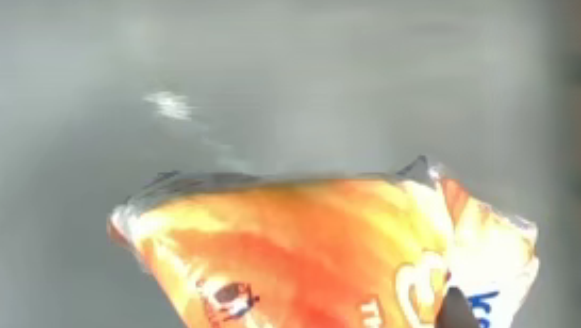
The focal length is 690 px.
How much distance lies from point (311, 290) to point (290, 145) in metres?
0.12

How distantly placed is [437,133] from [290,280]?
13.0cm

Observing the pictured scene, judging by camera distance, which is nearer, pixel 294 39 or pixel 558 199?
pixel 294 39

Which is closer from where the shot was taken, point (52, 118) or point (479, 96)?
point (52, 118)

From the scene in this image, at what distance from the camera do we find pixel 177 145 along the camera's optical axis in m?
0.18

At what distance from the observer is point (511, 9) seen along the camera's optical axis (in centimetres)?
19.1

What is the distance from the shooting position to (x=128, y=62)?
0.17 m

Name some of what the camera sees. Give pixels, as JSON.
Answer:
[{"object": "orange packet", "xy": [305, 265]}]

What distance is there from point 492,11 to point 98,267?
0.13m

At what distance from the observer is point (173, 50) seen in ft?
0.58

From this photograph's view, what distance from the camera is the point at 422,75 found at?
0.629 ft

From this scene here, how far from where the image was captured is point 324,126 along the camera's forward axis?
18.9cm

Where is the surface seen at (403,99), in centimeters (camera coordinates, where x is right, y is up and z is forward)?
(3.2, 1.8, 19.2)

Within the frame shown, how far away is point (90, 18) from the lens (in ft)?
0.56

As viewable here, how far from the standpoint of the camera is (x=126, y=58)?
0.17 meters

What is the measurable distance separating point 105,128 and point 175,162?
0.02 m

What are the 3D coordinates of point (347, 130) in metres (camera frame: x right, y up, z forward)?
(0.016, 0.009, 0.190)
